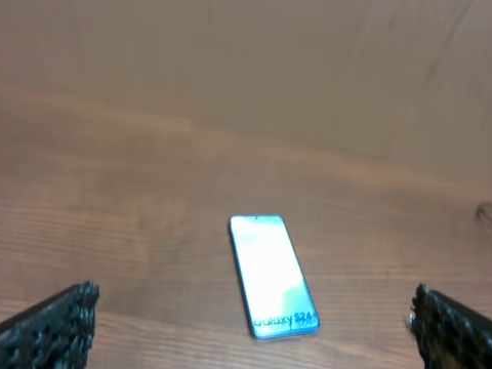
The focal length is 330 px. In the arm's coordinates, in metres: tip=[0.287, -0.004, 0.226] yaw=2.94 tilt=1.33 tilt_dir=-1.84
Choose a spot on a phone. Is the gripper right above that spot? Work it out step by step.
Phone: at (281, 311)
Going straight down, the gripper lands: below the picture
Error right in the picture ≈ 0.085 m
Error up in the picture ≈ 0.130 m
Picture right, in the arm's axes = (cos(yaw), sin(yaw)) = (cos(2.94), sin(2.94)) = (-0.980, 0.200)
Picture up, in the arm's axes = (-sin(yaw), cos(yaw)) = (-0.200, -0.980)
Move = error right · picture right + error up · picture up = 0.085 · (-0.980, 0.200) + 0.130 · (-0.200, -0.980) = (-0.109, -0.110) m
Target = tip + move = (0.287, -0.004) + (-0.109, -0.110) = (0.178, -0.114) m
Length of the move = √((-0.109)² + (-0.110)²) = 0.155 m
Lined up (within 0.02 m)? 0.155 ≥ 0.02, so no
